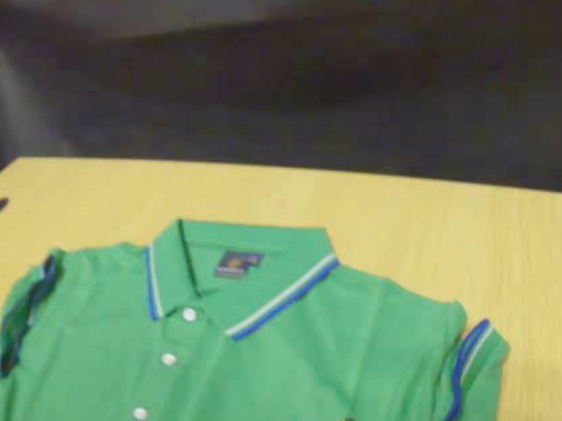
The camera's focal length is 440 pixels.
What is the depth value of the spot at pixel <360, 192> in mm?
408 mm

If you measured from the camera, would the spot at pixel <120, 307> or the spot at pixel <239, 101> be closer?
The spot at pixel <120, 307>

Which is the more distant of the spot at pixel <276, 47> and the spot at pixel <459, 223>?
The spot at pixel <276, 47>

